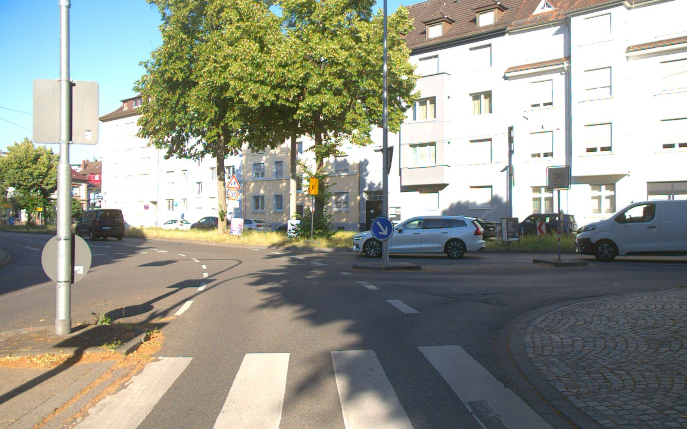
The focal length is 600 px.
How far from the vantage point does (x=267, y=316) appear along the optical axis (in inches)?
361

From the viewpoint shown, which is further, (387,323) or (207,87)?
(207,87)

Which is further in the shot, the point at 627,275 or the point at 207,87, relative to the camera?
the point at 207,87

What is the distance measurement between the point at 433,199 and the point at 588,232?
83.3 feet

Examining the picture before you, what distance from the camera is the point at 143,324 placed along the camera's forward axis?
835cm

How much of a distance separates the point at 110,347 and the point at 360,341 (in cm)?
284

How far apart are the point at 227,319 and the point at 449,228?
13394 millimetres

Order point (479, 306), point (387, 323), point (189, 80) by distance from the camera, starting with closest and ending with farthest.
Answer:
1. point (387, 323)
2. point (479, 306)
3. point (189, 80)

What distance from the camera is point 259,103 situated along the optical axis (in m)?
26.4

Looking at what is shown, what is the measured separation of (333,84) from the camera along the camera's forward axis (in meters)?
27.7

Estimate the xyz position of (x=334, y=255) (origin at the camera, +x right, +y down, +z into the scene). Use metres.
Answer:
(-0.32, 1.48, 22.55)

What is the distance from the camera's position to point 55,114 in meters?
7.36

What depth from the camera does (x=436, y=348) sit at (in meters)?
6.83

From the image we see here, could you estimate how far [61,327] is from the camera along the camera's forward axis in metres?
7.78

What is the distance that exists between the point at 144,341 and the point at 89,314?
8.25 ft

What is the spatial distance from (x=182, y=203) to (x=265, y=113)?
3767 cm

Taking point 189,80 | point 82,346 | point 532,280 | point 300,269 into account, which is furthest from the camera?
point 189,80

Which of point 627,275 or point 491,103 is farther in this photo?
point 491,103

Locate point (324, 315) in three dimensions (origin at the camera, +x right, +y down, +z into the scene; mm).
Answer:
(-301, 1473, 9269)

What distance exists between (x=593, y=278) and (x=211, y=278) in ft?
29.8

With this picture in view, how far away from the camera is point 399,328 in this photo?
8.02 metres

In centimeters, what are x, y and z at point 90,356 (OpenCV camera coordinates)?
(-269, 144, 643)

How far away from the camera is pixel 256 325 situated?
8388mm
